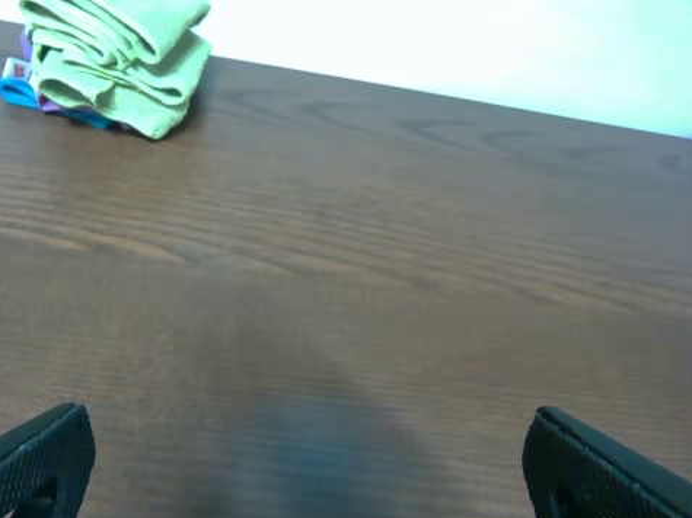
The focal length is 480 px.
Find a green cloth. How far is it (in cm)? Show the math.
Pixel: (121, 56)
Edges: (34, 69), (201, 69)
Apparent span = 201 - 34 = 167 px
Physical span ~ 13.1 cm
Distance = focal length * physical span / apparent span = 480 * 13.1 / 167 = 37.7 cm
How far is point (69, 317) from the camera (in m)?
0.266
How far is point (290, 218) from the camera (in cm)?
36.6
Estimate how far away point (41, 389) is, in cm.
23.4
